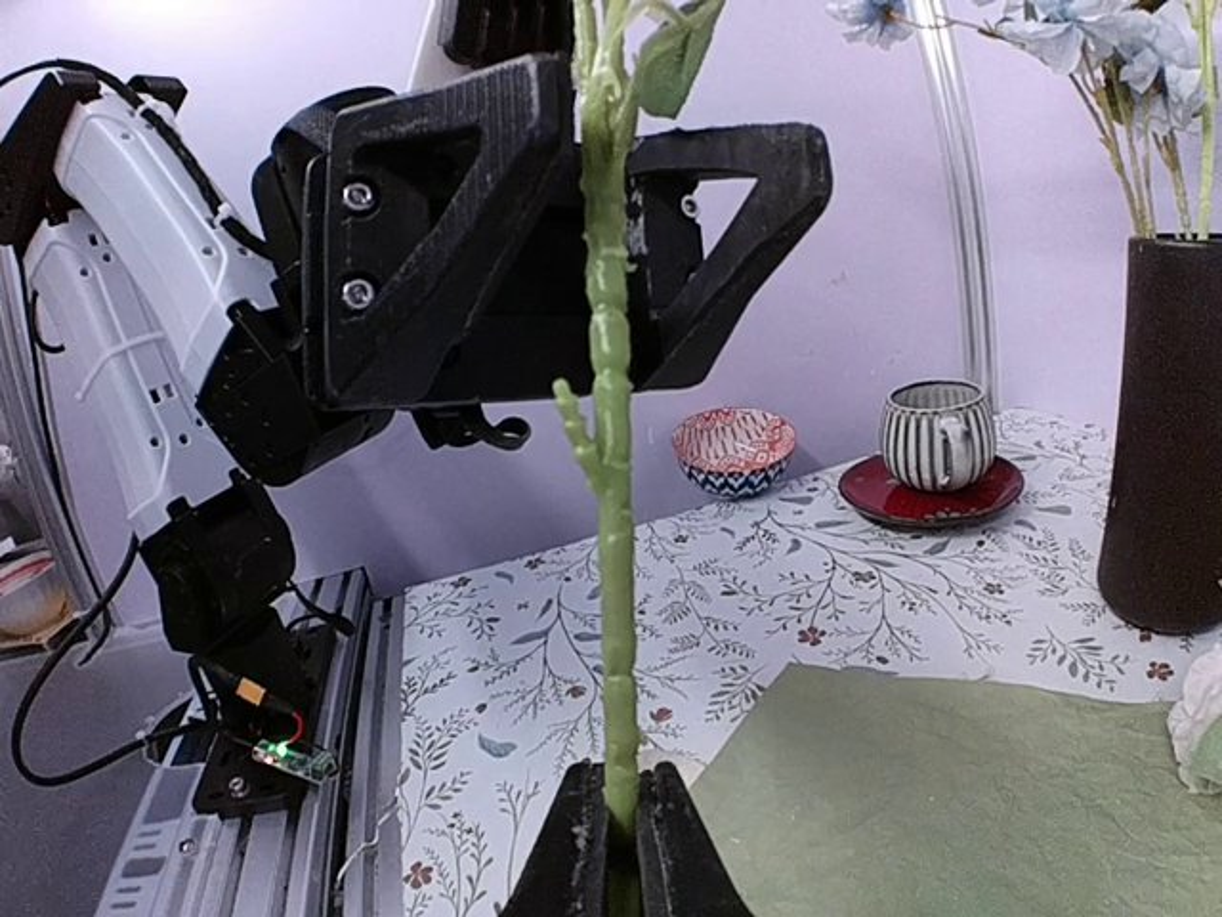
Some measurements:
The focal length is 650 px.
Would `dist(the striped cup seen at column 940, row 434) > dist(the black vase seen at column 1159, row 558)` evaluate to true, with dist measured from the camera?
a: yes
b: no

a

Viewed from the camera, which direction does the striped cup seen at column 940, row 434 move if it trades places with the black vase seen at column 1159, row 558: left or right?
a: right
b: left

a

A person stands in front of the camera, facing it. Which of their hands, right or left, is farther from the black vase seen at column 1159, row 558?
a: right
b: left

a

